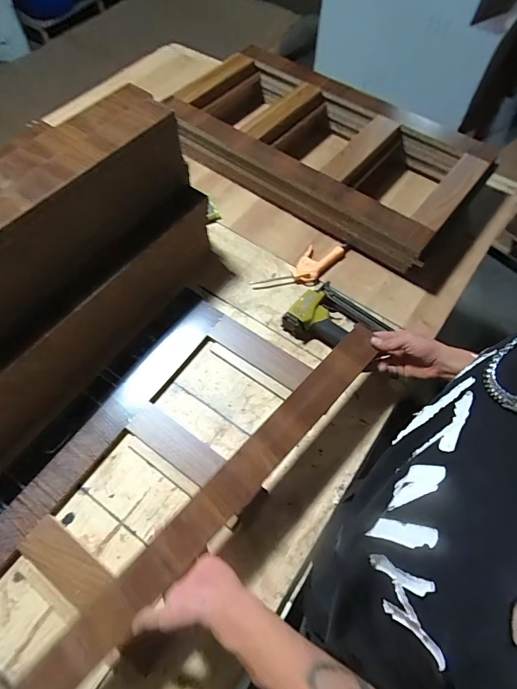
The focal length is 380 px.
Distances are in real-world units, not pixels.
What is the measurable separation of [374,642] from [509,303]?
1779 millimetres

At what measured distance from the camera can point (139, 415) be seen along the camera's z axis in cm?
68.6

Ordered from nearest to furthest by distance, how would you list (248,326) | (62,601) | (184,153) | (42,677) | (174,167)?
(42,677)
(62,601)
(174,167)
(248,326)
(184,153)

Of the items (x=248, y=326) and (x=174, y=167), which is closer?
(x=174, y=167)

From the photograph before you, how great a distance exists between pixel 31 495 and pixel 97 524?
11.8 cm

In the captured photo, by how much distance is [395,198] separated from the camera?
3.195 ft

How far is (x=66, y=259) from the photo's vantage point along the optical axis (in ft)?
1.995

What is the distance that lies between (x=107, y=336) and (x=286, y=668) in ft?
1.877

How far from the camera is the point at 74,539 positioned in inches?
23.54

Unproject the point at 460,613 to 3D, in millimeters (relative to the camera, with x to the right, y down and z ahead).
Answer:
(95, 127, 177)

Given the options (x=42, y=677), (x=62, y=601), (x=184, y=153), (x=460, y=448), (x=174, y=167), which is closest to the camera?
(x=460, y=448)

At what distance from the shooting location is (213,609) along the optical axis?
415 millimetres

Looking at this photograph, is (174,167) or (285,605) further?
(174,167)

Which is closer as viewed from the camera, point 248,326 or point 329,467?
point 329,467

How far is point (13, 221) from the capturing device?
51.5 cm

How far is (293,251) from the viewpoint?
90.1 centimetres

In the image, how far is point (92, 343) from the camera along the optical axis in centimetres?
69.0

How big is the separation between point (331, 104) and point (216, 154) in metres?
0.388

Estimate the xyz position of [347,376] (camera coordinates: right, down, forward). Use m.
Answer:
(0.148, 0.053, 0.622)

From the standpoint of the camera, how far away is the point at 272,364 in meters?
0.728

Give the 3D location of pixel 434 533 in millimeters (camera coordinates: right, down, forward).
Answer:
(98, 105, 208)

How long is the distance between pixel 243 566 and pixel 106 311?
1.583 feet

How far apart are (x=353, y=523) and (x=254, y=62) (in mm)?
1262
